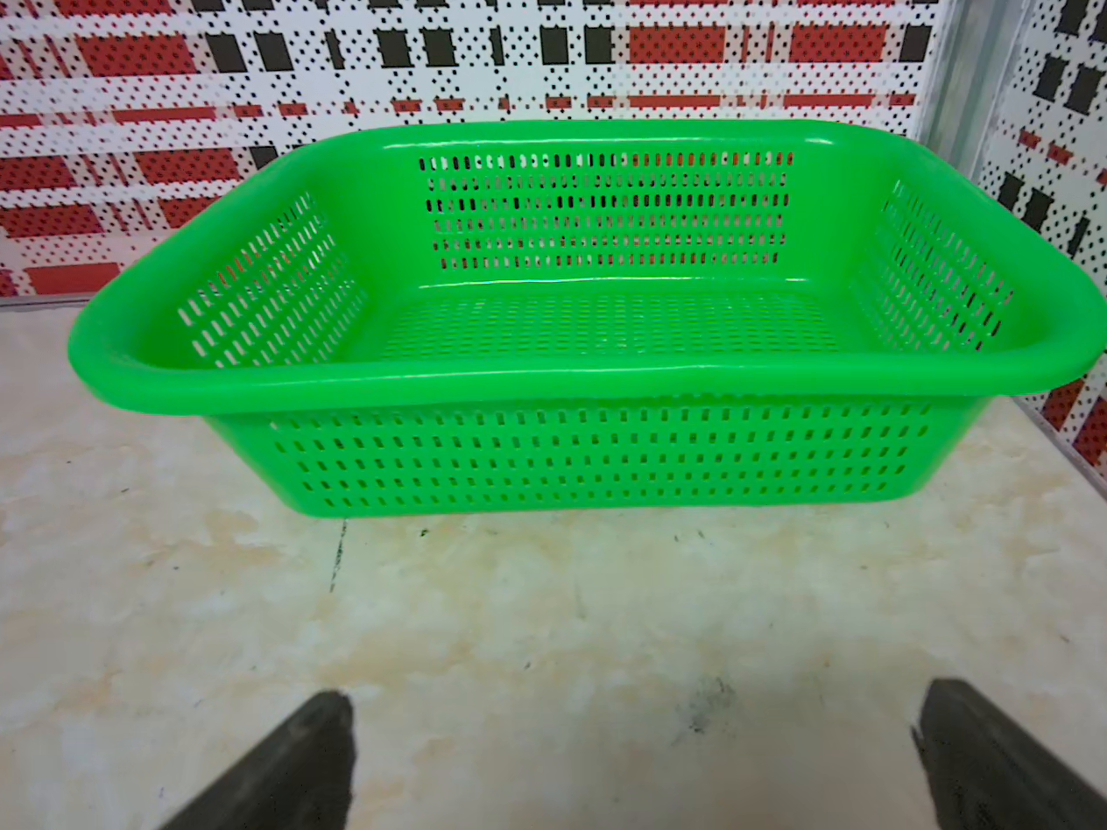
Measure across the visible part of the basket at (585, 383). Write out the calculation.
Physical size ≈ 37.2 cm
Edge pixels: (73, 330), (1104, 299)
Size in the image = √((1104 − 73)² + (330 − 299)²) = 1031 px
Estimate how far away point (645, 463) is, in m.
0.237
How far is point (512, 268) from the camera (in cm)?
42.1
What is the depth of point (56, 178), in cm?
43.0
